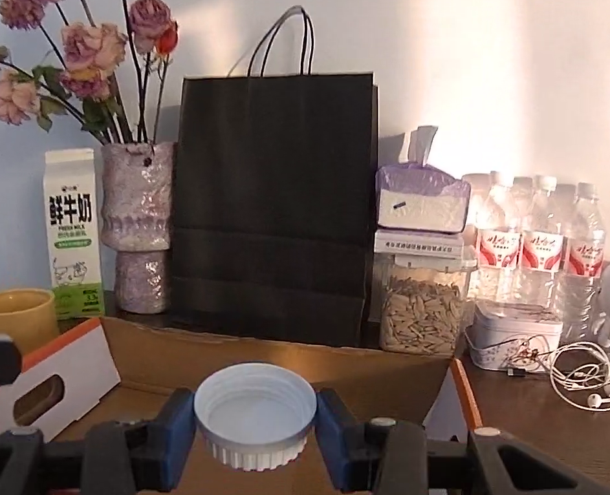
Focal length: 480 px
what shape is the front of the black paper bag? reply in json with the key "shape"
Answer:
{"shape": "rectangle"}
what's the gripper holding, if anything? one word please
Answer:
lid
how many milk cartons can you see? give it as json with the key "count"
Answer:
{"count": 1}
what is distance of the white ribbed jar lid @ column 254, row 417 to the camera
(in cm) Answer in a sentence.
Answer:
Its depth is about 13.3 cm.
